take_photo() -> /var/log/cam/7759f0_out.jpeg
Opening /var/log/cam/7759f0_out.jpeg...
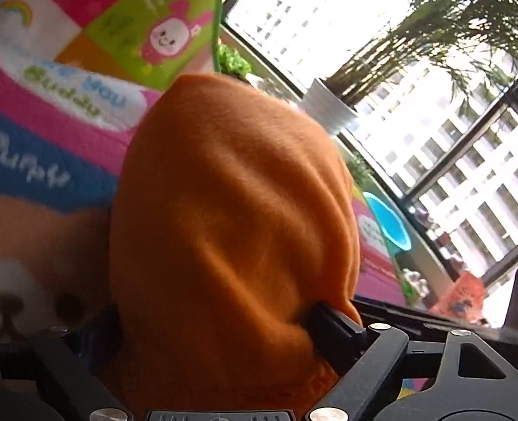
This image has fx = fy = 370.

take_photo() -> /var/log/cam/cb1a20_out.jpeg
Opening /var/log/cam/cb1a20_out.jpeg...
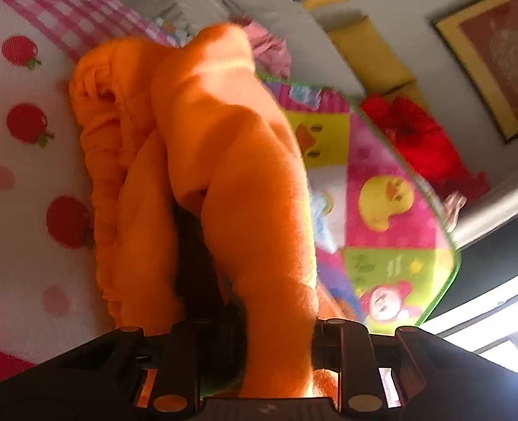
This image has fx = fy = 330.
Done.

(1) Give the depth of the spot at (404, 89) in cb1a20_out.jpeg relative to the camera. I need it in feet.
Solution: 4.3 ft.
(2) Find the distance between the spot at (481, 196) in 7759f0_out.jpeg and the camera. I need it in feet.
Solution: 6.1 ft.
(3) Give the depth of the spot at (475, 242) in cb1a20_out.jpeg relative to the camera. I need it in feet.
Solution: 3.2 ft.
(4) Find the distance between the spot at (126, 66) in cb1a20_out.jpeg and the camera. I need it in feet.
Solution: 0.5 ft.
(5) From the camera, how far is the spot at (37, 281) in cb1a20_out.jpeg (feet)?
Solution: 0.4 ft.
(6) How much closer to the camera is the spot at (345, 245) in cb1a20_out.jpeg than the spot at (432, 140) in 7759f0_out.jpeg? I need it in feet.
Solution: 4.3 ft.
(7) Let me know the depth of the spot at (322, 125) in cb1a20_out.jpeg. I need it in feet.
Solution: 2.7 ft.
